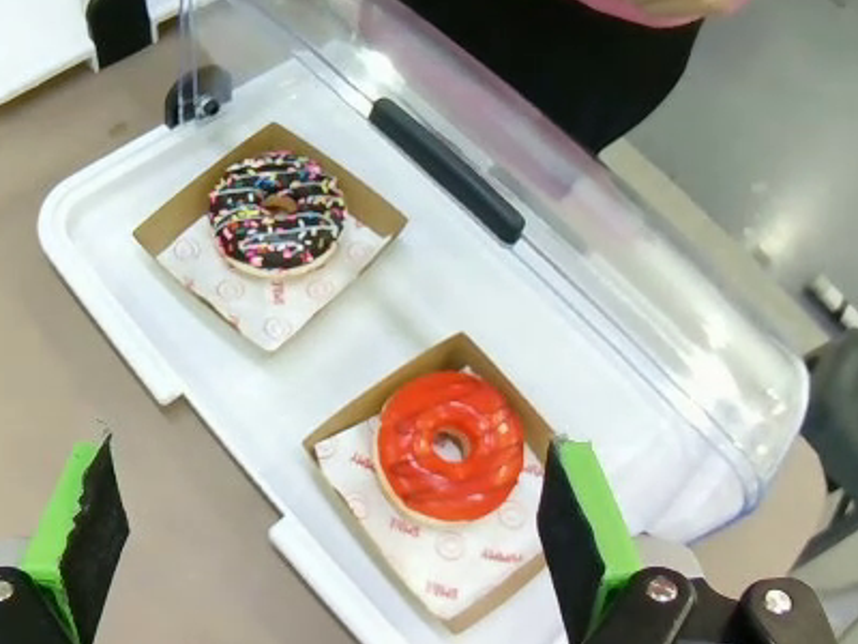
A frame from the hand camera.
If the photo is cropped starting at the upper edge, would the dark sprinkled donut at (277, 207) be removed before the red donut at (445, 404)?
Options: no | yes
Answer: yes
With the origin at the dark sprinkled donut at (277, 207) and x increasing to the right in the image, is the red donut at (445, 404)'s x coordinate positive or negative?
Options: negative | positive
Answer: positive
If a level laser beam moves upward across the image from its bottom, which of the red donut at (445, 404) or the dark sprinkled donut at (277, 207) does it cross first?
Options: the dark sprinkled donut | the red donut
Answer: the red donut
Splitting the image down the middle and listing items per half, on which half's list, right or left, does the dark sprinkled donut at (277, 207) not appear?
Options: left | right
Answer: right
